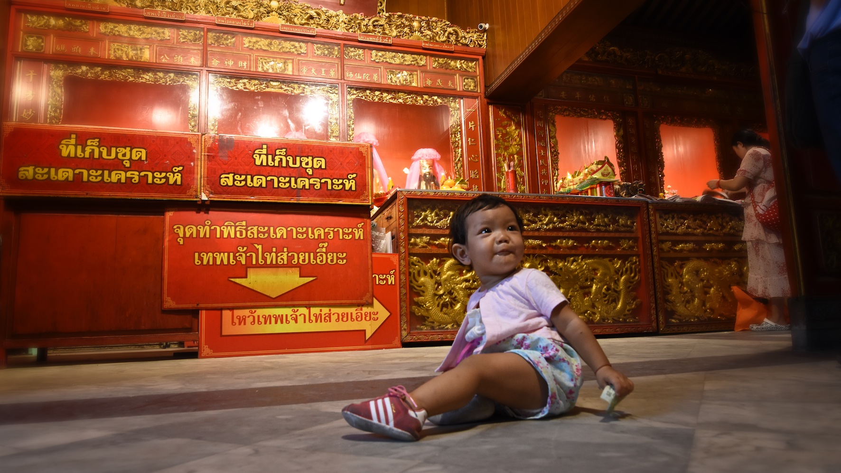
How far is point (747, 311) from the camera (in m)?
4.00
